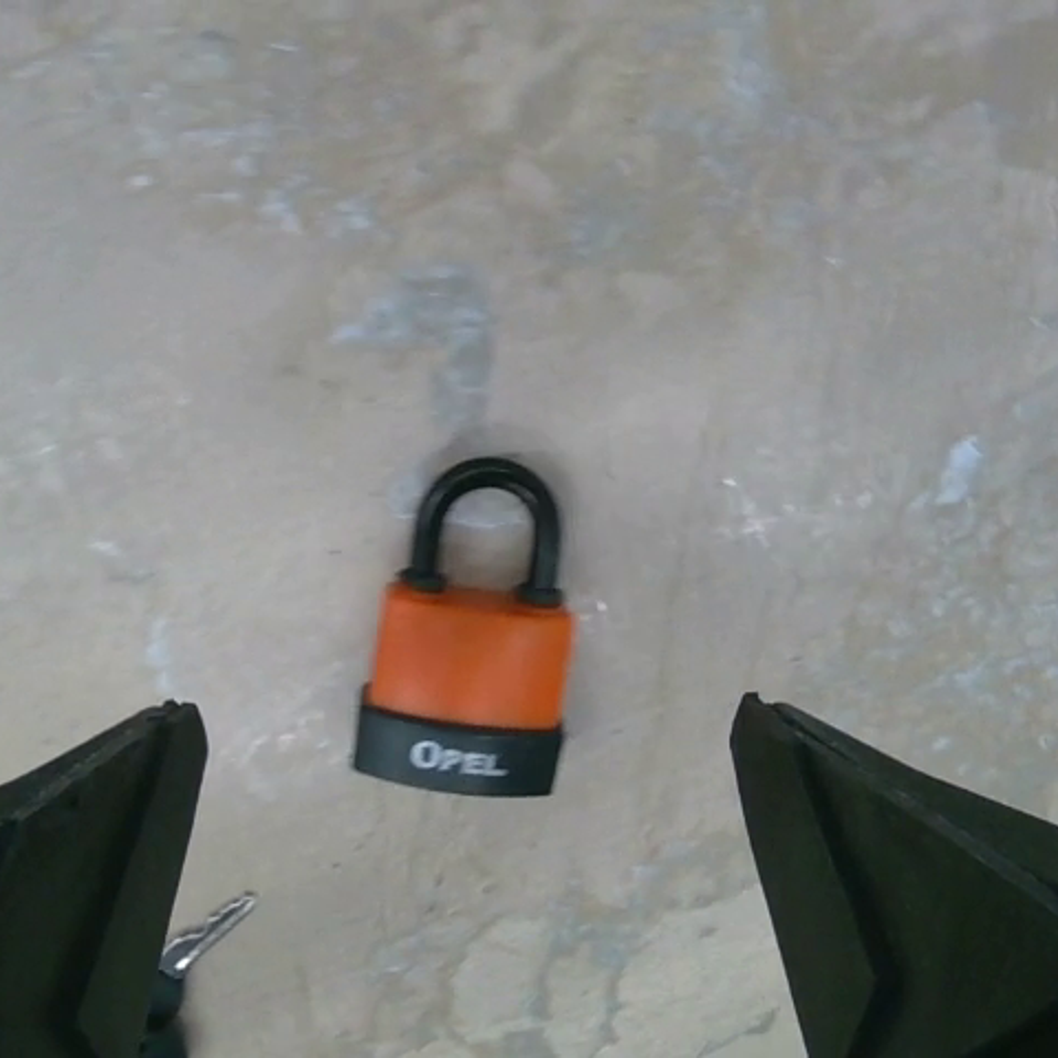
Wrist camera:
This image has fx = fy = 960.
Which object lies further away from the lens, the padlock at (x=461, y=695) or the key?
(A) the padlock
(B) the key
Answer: (B) the key
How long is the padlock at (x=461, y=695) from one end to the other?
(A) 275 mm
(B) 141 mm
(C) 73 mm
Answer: (C) 73 mm
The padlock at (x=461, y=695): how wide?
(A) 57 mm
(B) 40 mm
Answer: (B) 40 mm
